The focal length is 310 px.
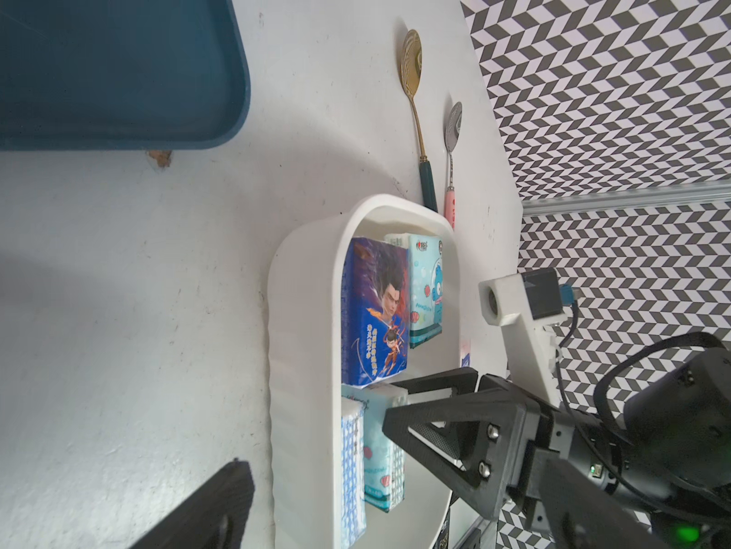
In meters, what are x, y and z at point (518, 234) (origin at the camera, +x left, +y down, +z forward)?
(-0.407, -0.096, 0.803)

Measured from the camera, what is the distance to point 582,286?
0.75 metres

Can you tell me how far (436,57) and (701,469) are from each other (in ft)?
1.32

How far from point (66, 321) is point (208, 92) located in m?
0.11

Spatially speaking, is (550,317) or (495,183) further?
(495,183)

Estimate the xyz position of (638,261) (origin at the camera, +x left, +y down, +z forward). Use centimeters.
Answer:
(-64.6, -2.8, 70.5)

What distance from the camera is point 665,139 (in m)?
0.58

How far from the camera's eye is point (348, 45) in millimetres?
241

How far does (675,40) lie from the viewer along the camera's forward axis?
424 mm

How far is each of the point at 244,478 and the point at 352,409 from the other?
85mm

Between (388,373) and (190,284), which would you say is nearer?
(190,284)

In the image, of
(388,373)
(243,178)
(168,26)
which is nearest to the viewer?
(168,26)

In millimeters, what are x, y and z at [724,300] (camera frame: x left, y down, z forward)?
(-763, 50, 618)

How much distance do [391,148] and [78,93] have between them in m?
0.23

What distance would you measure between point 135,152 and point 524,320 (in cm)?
22.6

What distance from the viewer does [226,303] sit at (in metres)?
0.17

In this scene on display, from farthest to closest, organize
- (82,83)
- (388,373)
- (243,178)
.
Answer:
(388,373) → (243,178) → (82,83)

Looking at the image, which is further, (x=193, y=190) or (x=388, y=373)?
(x=388, y=373)

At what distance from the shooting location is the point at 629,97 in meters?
0.52

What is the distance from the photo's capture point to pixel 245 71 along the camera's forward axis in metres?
0.16

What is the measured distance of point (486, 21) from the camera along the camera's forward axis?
17.71 inches

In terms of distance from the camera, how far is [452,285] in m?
0.27

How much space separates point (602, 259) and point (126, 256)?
3.014 feet
